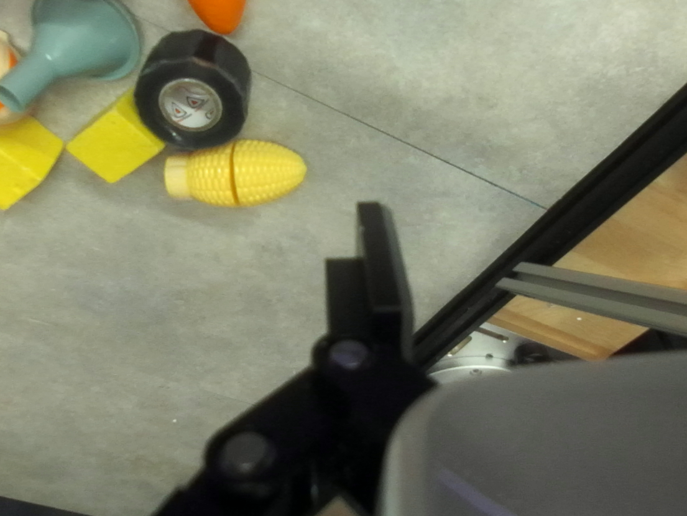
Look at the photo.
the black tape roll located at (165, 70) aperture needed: 2 inches
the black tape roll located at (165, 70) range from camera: 13 inches
